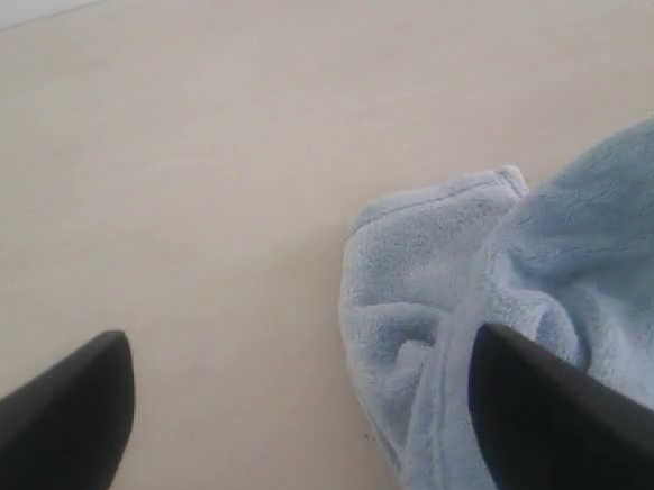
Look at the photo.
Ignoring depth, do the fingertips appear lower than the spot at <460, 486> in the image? No.
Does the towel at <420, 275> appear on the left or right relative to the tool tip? Right.
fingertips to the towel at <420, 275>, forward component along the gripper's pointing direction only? 21 cm.
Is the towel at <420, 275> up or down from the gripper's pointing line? Down.
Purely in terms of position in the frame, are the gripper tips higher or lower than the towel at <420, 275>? Lower.
